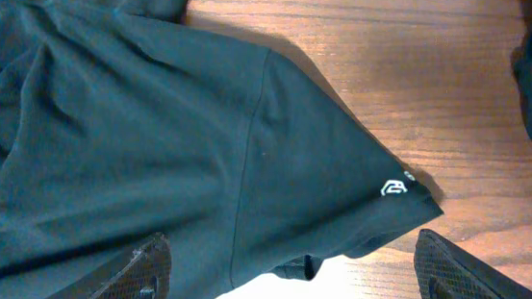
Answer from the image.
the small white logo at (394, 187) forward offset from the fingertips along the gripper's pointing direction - 12.8 centimetres
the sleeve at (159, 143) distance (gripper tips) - 21.0 centimetres
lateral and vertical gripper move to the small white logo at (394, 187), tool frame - 7.8 centimetres right; 5.8 centimetres down
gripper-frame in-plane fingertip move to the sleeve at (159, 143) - 11.4 centimetres left; 4.2 centimetres down
